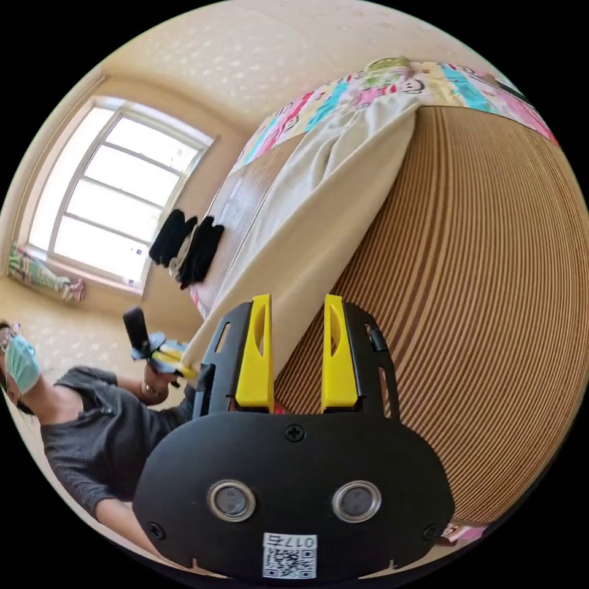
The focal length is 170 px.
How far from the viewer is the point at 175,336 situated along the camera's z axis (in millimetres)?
1809

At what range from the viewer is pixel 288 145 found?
1.981 feet

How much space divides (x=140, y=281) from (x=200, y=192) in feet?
3.759

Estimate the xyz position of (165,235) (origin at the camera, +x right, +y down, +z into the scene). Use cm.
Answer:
(-76.9, -38.3, 81.2)

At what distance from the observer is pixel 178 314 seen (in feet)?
5.860

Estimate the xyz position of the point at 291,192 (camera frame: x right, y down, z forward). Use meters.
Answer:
(-0.011, -0.315, 0.450)

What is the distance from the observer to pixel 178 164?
4.395 ft

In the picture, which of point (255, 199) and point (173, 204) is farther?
point (173, 204)

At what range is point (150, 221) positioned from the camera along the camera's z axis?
1.370 m

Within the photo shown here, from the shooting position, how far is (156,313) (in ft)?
5.216

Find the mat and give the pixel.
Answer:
(465, 276)

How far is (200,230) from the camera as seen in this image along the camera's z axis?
76.1cm

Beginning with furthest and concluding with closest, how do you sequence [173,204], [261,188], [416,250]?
[173,204] > [261,188] > [416,250]

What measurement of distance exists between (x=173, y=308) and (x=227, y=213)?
148.0 cm

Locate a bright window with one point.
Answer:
[117, 196]

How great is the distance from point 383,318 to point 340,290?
0.085 m

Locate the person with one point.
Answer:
(86,429)

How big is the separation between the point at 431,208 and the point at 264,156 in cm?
93.2

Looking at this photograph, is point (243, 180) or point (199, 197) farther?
point (199, 197)

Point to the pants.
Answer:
(319, 208)

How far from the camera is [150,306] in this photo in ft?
4.997
